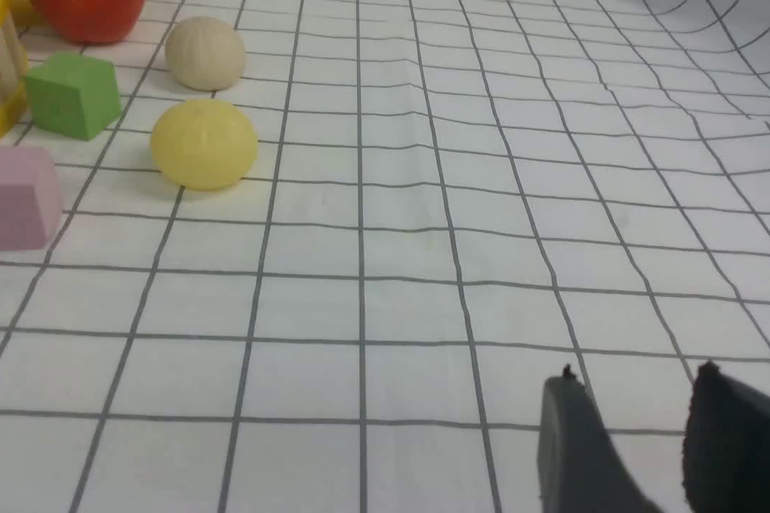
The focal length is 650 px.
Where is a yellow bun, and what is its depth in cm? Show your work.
Pixel: (205, 137)
Edge pixels: (150, 144), (257, 144)
Size in pixels = 257 - 150 = 107 px
Real size ~ 5.4 cm
Distance from the camera = focal length * real size / size in pixels = 650 * 5.4 / 107 = 32.8 cm
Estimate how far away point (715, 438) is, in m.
0.108
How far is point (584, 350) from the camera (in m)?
0.302
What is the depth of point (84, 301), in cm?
29.4
